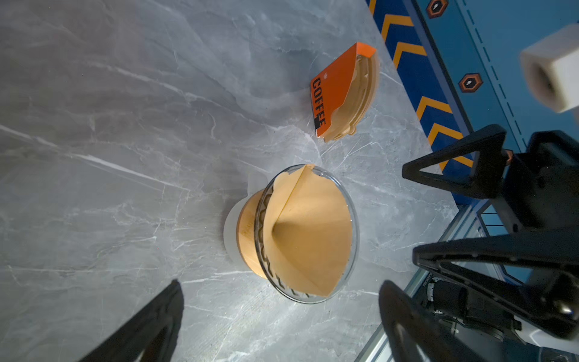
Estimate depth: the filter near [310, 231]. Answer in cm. 22.0 cm
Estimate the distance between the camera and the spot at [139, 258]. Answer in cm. 25.3 cm
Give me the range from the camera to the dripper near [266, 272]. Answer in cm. 15.2 cm
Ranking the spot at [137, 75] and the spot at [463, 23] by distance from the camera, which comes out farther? the spot at [463, 23]
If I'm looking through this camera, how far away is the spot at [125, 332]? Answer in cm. 6.6 cm
